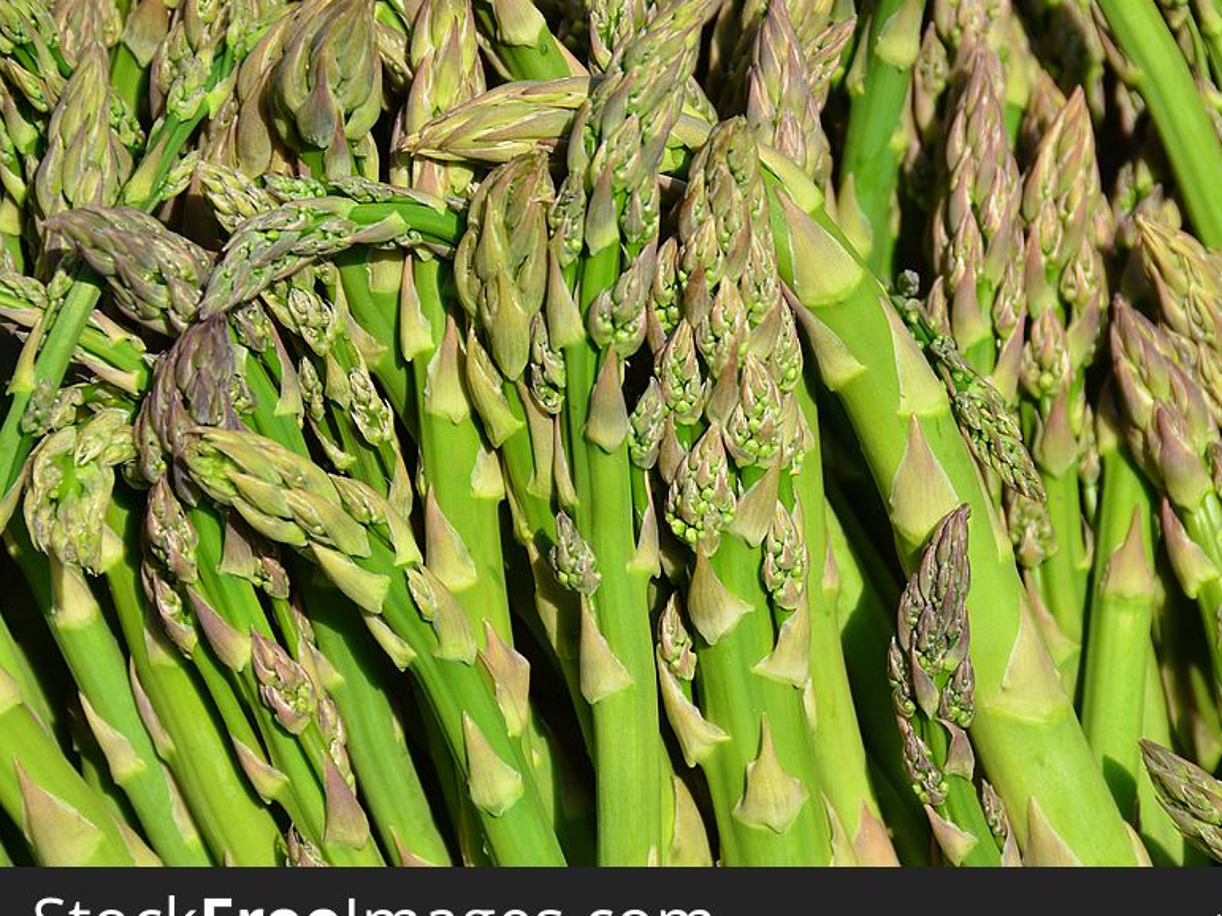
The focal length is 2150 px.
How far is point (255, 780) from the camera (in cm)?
40.0
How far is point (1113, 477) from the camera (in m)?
0.440
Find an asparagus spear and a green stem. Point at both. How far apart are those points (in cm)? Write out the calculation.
Asparagus spear: at (598, 406), depth ≈ 37.9 cm
Green stem: at (916, 503), depth ≈ 39.7 cm
Difference across the image ≈ 6.0 cm
Depth difference = 39.7 - 37.9 = 1.8 cm
Straight-line distance = sqrt(difference across the image^2 + depth difference^2) = sqrt(6.0^2 + 1.8^2) = 6.3 cm
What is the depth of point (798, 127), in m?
0.410
